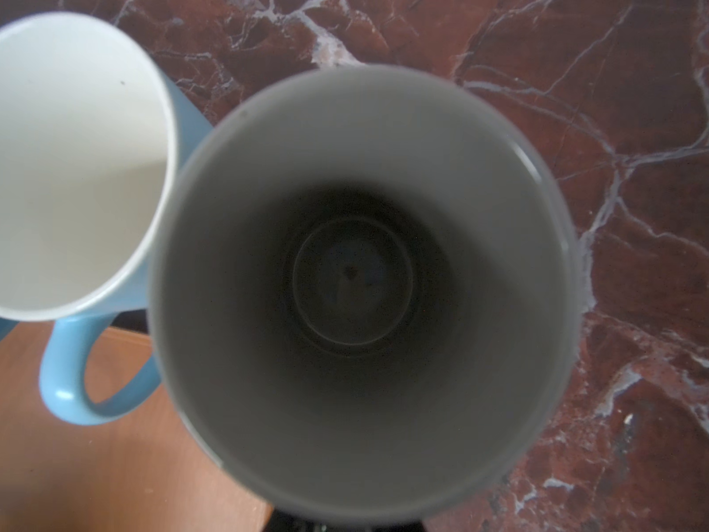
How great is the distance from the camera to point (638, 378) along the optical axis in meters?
0.17

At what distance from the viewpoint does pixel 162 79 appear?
0.08 m

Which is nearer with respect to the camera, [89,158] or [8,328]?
[89,158]

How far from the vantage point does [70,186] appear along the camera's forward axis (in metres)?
0.11

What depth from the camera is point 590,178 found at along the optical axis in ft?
0.57

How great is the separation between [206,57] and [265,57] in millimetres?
40

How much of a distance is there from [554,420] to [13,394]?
326 mm

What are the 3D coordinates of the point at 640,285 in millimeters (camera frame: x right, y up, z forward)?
(154, -10, 170)

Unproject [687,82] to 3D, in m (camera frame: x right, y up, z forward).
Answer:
(0.183, 0.095, 0.177)

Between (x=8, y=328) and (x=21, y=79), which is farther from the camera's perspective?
(x=8, y=328)

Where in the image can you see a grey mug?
(357, 276)

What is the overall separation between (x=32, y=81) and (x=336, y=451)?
0.14m

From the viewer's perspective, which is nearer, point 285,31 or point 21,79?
point 21,79

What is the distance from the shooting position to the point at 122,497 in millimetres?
171

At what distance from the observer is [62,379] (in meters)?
0.09

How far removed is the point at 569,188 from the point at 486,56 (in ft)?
0.29

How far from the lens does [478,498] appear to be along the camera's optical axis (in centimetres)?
16.5

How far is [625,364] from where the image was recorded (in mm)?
167
